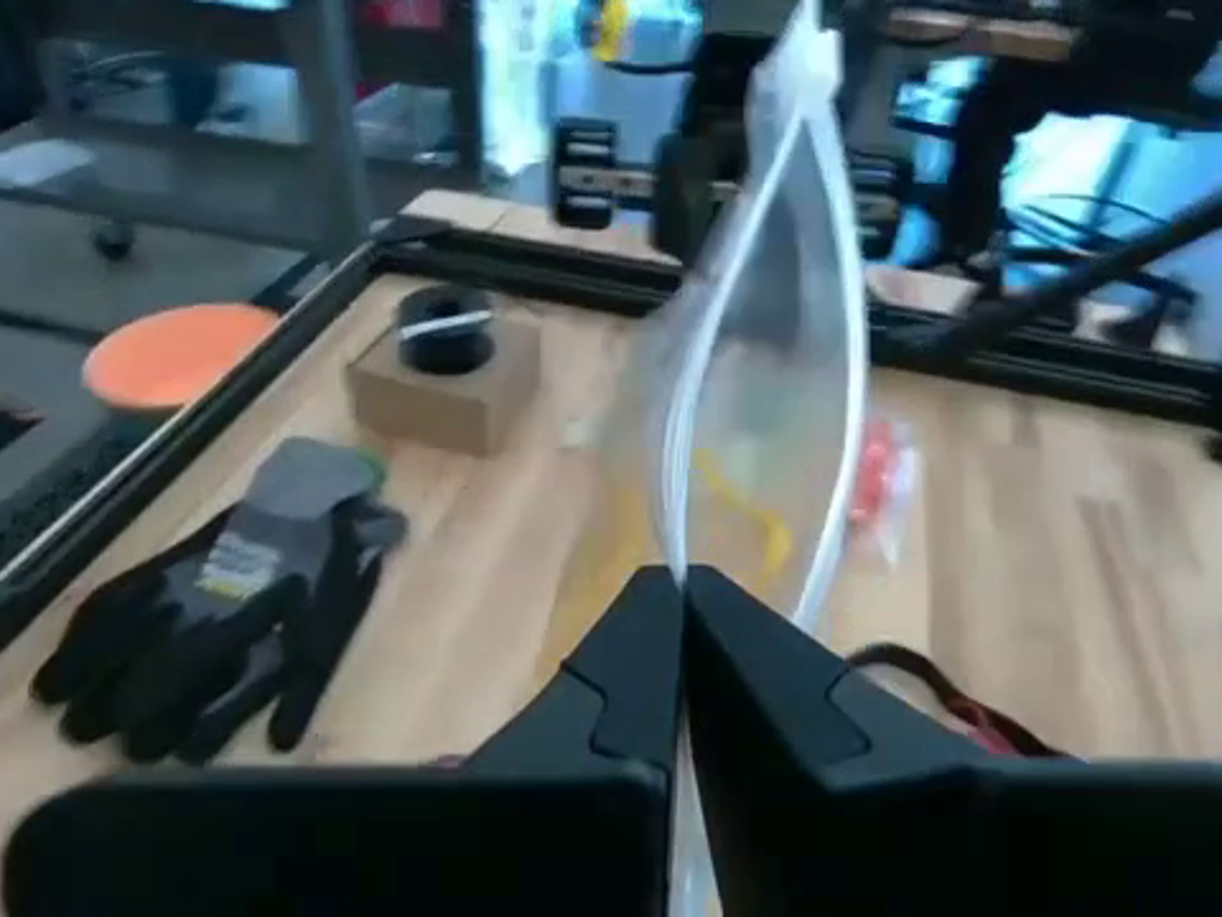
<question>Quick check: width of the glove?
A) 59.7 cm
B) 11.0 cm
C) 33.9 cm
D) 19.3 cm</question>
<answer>D</answer>
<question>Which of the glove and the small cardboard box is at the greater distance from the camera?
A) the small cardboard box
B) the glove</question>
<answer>A</answer>
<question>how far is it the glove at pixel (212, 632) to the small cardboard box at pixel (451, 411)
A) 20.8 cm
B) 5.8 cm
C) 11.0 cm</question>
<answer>A</answer>
